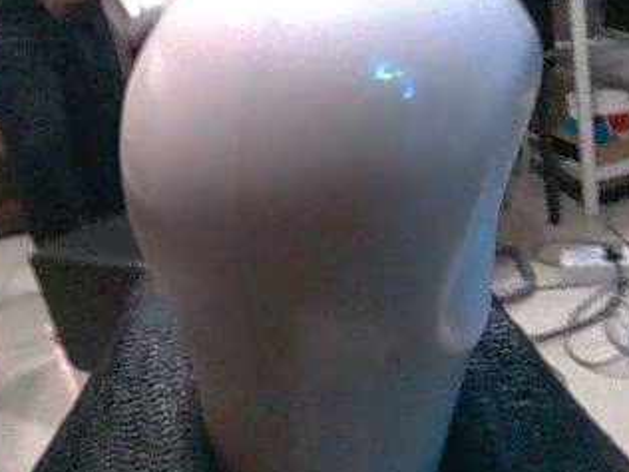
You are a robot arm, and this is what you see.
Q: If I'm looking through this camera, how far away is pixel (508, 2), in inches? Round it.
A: 3 in
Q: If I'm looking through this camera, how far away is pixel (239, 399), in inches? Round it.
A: 2 in
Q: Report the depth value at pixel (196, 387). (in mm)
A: 63 mm
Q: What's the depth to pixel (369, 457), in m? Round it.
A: 0.06 m
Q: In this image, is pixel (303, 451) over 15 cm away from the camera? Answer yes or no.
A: No
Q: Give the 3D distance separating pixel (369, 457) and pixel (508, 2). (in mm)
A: 41 mm
